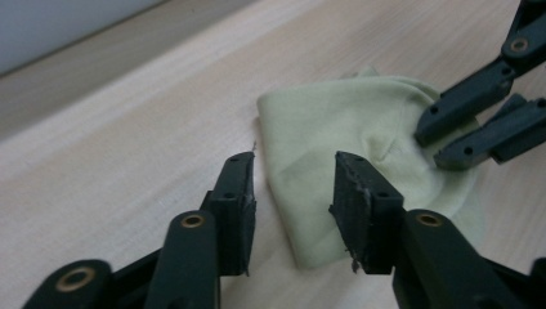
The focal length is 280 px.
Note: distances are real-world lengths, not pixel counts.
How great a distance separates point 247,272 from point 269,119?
0.062 meters

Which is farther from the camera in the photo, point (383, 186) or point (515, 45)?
point (515, 45)

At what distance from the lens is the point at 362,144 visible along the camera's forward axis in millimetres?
121

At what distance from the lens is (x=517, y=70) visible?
0.110 metres

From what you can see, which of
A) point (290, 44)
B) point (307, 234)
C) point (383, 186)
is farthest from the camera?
point (290, 44)

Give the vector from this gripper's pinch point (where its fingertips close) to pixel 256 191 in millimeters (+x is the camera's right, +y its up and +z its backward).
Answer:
(-17, -9, -10)

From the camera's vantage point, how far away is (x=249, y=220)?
8.6 centimetres

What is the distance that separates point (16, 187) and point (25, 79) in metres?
0.055

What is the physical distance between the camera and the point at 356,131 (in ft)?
0.398

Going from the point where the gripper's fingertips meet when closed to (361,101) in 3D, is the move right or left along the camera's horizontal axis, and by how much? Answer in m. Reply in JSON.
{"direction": "right", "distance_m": 0.030}

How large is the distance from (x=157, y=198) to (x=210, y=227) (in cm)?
6.2

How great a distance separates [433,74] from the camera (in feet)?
0.590

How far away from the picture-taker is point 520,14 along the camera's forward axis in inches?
4.54

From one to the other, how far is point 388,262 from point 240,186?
4.3 cm

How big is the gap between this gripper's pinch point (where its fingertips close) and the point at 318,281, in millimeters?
45

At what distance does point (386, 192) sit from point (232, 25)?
0.143 meters

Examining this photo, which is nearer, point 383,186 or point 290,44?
point 383,186

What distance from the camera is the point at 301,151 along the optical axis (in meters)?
0.112

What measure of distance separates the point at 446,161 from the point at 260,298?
98mm

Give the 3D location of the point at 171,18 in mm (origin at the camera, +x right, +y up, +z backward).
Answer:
(-59, 80, -162)

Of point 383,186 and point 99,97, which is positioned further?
point 99,97

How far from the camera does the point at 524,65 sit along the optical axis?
0.355 ft

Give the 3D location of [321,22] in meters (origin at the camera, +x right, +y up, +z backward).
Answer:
(0.032, 0.087, -0.183)

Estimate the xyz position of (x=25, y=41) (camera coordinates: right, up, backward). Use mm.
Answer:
(-110, 50, -123)

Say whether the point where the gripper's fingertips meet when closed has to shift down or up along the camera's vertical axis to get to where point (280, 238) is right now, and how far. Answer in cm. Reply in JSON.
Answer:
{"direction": "down", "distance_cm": 2.7}

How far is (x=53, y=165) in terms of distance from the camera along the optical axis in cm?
11.6

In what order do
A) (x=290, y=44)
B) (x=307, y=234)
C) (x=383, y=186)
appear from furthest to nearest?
(x=290, y=44) → (x=307, y=234) → (x=383, y=186)
